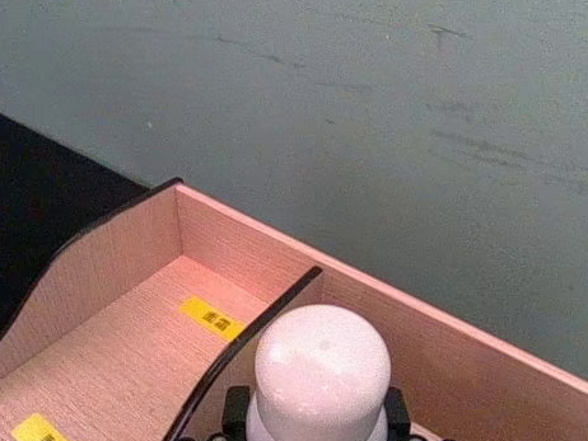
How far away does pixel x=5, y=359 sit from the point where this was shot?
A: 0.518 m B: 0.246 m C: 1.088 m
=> B
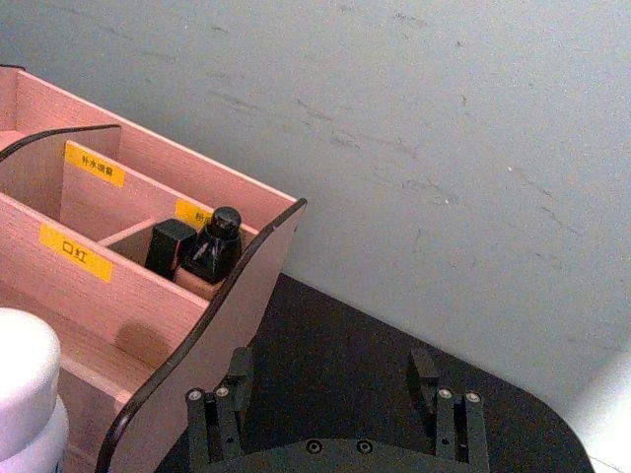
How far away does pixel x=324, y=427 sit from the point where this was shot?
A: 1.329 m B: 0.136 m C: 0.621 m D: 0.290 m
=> D
